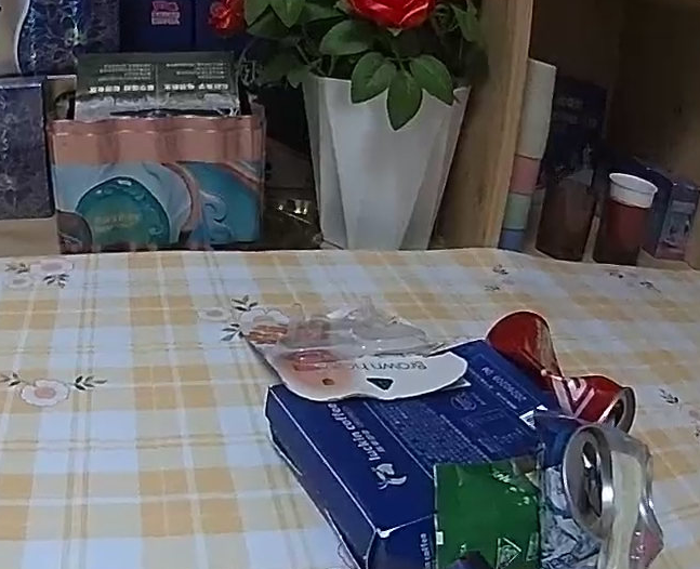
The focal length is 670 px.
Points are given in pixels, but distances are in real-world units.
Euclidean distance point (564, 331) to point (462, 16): 298 mm
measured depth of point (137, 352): 428 mm
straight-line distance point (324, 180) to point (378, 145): 80 mm
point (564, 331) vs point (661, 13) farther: point (661, 13)
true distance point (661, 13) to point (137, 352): 932 mm
